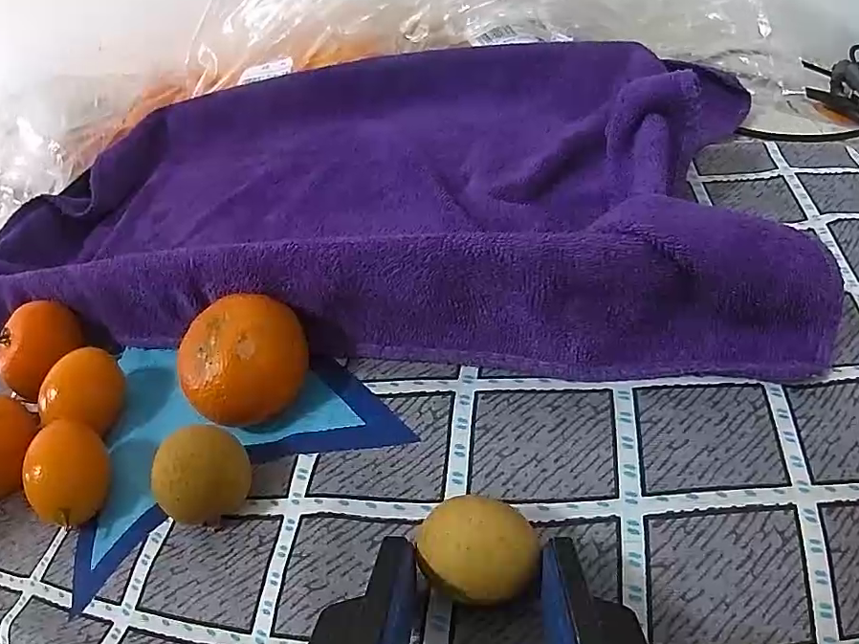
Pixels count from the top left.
Any idea how wide the dull yellow round fruit at pixel (478, 550) is? Answer in a sentence.
The dull yellow round fruit at pixel (478, 550) measures 2.4 cm across.
The dull yellow round fruit at pixel (478, 550) vs the big orange at pixel (245, 347), which is nearer the lens? Answer in a sentence.
Of the dull yellow round fruit at pixel (478, 550) and the big orange at pixel (245, 347), nearest the camera position is the dull yellow round fruit.
What's the camera depth reading for the purple towel at pixel (463, 205)? Answer in a sentence.
Along the camera's viewing axis, the purple towel at pixel (463, 205) is 21.7 cm out.
